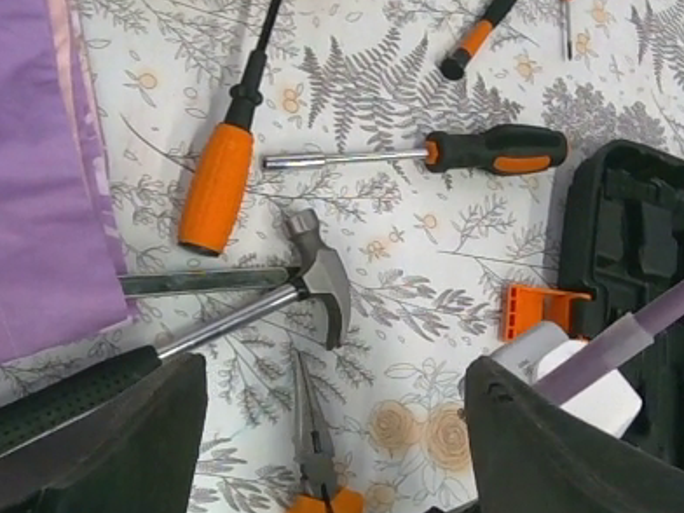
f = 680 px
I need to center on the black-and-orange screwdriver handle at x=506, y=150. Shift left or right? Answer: Right.
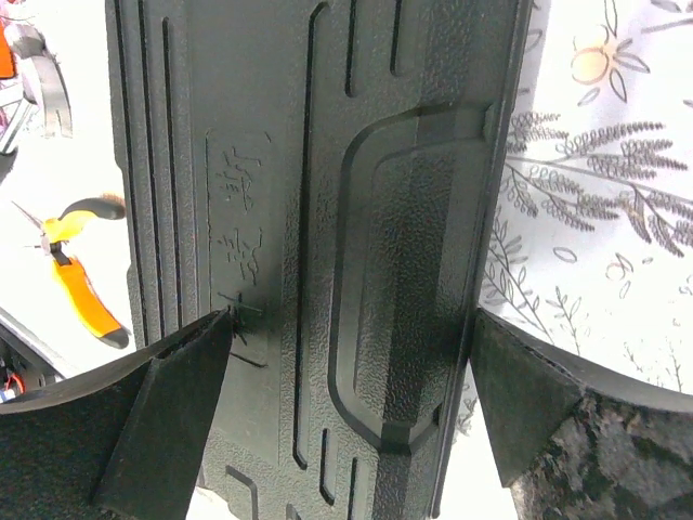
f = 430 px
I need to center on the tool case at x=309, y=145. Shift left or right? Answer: Left.
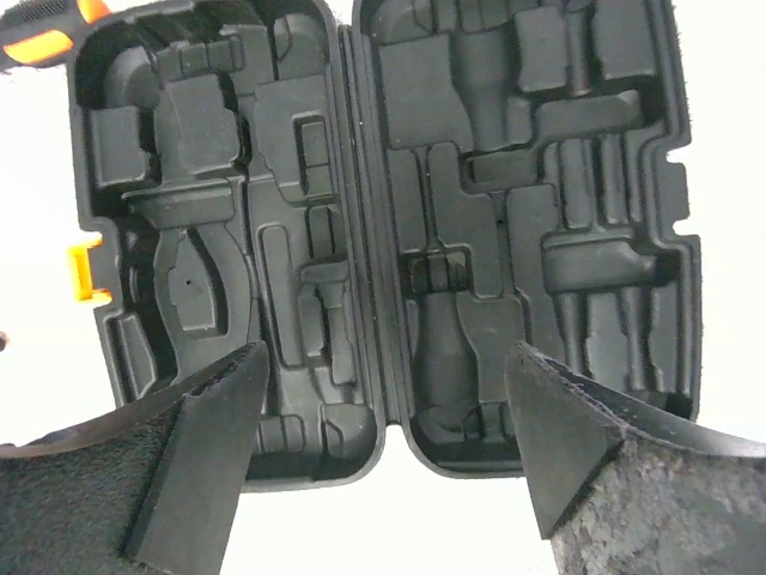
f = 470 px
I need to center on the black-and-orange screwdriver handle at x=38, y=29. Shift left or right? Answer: Left.
